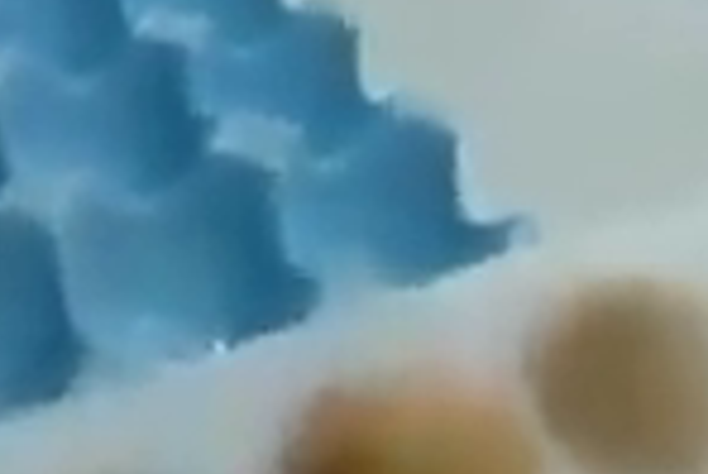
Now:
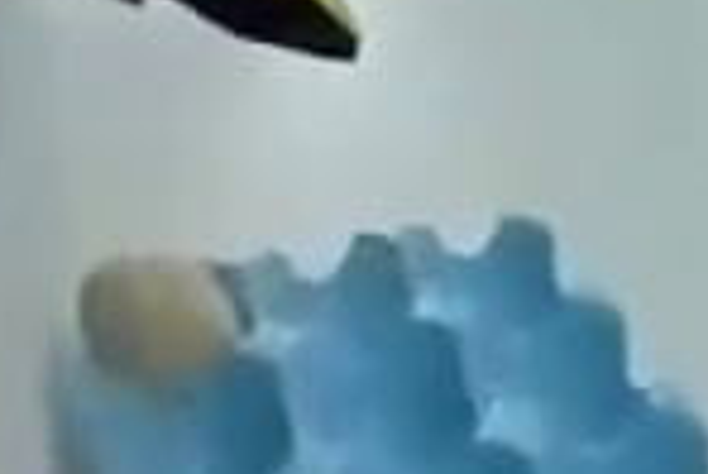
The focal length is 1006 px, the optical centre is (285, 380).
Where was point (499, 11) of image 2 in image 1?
out of view
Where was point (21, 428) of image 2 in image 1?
out of view
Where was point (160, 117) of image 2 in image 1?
out of view
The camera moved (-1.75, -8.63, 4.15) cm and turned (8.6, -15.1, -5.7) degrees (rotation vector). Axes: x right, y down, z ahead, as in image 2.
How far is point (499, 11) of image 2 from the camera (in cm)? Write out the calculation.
Match in image 1: out of view, so can't triangulate
Estimated depth ≈ 52.4 cm
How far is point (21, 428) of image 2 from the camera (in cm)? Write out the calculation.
Match in image 1: out of view, so can't triangulate
Estimated depth ≈ 29.3 cm
